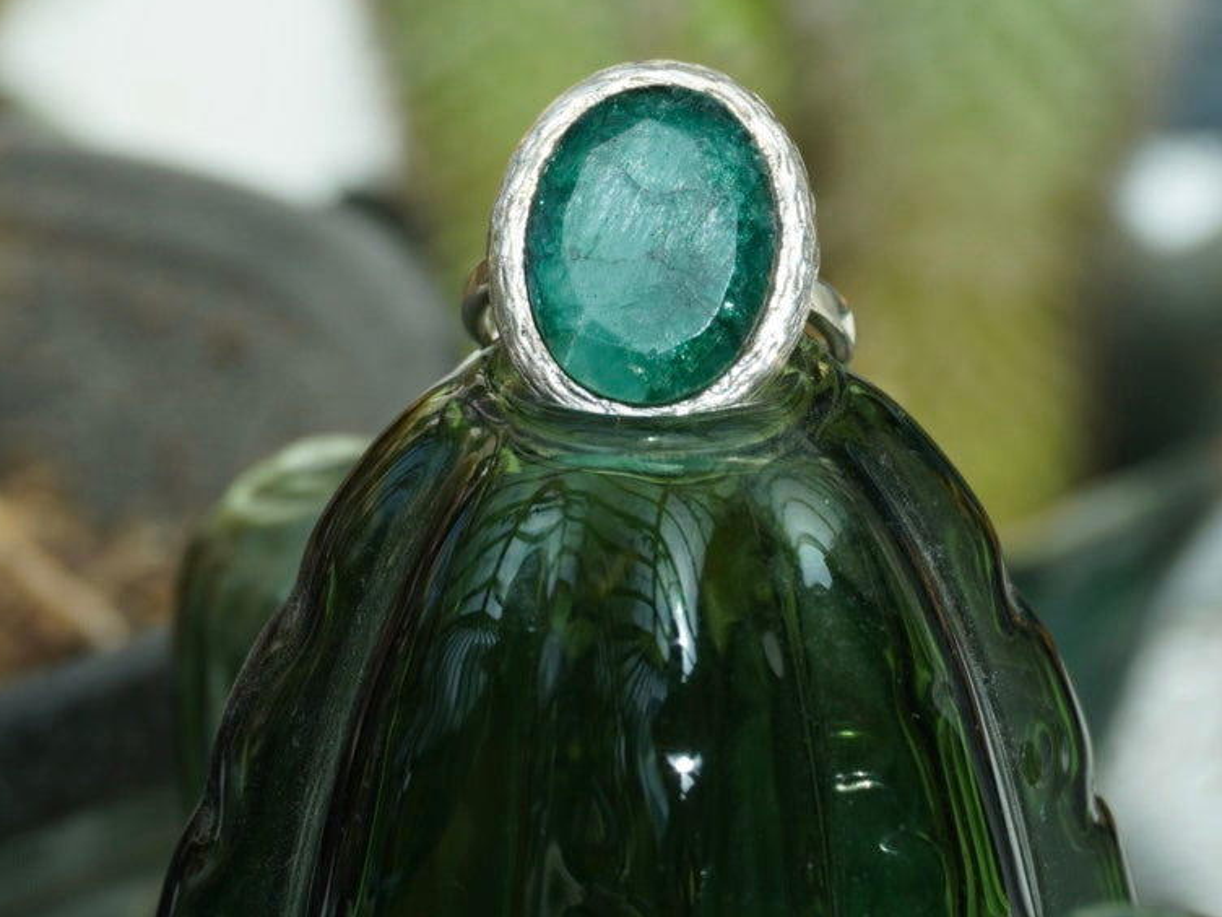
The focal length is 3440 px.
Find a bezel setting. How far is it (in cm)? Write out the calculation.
Location: (785, 260)
Opposite edges: (488, 291), (811, 199)
Size in the image = √((811 − 488)² + (291 − 199)²) = 336 px
True size ≈ 1.7 cm
Depth = focal length × true size ÷ size in the image = 3440 × 1.7 ÷ 336 = 17.4 cm
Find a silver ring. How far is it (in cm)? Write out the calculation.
Location: (819, 316)
Opposite edges: (462, 308), (857, 324)
Size in the image = √((857 − 462)² + (324 − 308)²) = 395 px
True size ≈ 2.0 cm
Depth = focal length × true size ÷ size in the image = 3440 × 2.0 ÷ 395 = 17.4 cm
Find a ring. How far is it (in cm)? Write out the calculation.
Location: (655, 249)
Opposite edges: (511, 360), (788, 139)
Size in the image = √((788 − 511)² + (360 − 139)²) = 354 px
True size ≈ 1.8 cm
Depth = focal length × true size ÷ size in the image = 3440 × 1.8 ÷ 354 = 17.5 cm
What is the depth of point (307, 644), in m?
0.168
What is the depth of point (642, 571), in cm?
16.2
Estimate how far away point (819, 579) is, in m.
0.164
